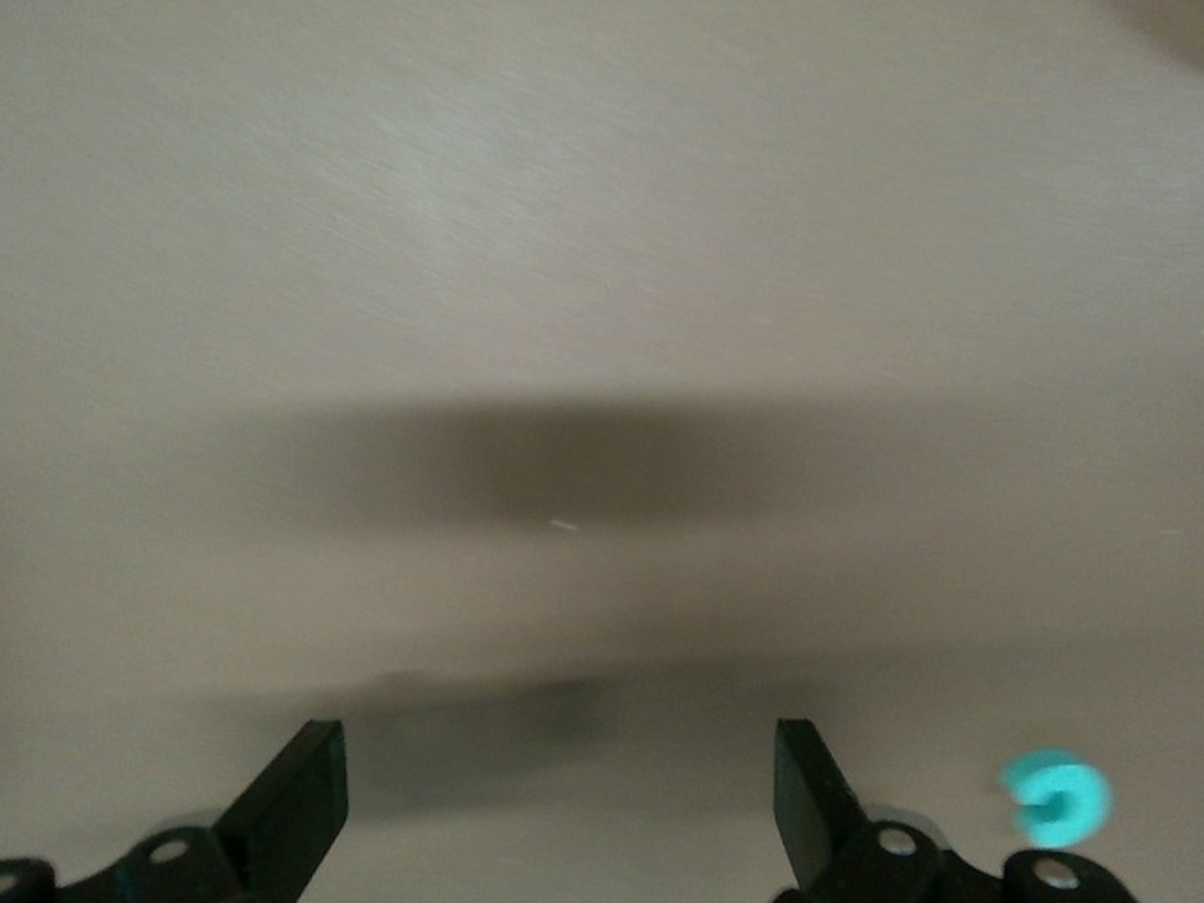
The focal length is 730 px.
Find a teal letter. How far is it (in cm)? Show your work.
Position in the image: (1054, 800)
Endpoints: (1036, 751), (1081, 840)
Span in pixels = sqrt((1081 - 1036)^2 + (840 - 751)^2) = 100 px
True span: about 2.6 cm
Depth = focal length * true span / span in pixels = 730 * 2.6 / 100 = 19.0 cm
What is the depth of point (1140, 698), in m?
0.20
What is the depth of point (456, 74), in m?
0.15
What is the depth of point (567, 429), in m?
0.17
